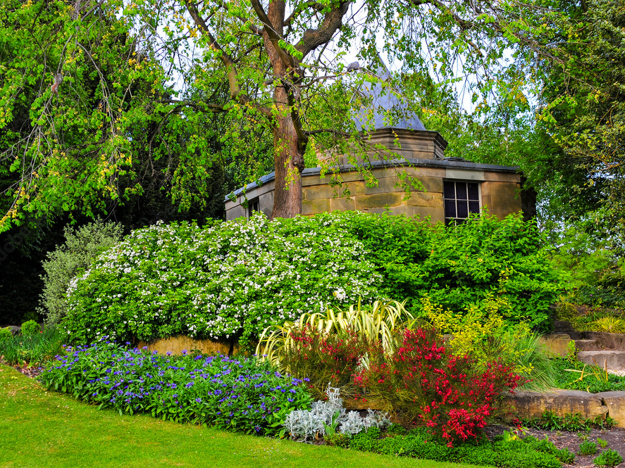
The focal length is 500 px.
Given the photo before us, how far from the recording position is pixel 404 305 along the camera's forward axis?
7429mm

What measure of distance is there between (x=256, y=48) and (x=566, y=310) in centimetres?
869

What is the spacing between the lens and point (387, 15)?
35.7 feet

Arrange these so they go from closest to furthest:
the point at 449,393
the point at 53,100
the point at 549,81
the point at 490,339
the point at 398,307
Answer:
the point at 449,393, the point at 490,339, the point at 398,307, the point at 53,100, the point at 549,81

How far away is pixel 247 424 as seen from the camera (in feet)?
15.8

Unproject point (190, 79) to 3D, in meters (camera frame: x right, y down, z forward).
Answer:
(-2.58, -3.29, 10.58)

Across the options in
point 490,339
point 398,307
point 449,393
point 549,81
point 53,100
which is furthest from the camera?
point 549,81

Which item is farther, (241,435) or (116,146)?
(116,146)

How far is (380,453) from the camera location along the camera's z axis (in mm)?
4403

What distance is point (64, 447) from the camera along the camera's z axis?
14.3ft

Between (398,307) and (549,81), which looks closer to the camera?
(398,307)

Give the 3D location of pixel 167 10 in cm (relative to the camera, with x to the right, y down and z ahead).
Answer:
(-239, -370, 825)

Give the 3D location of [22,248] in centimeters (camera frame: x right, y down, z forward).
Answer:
(-795, 39, 1385)

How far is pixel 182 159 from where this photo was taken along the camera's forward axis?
10.5 metres

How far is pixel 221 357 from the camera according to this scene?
6092 mm

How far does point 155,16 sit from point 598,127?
7591 millimetres

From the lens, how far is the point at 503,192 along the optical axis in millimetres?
11287

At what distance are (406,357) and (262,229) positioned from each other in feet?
12.5

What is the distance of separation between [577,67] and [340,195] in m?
5.20

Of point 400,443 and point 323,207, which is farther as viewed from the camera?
point 323,207

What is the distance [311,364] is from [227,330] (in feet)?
4.95

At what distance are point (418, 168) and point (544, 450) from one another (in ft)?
23.5

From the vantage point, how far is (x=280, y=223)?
8.01m
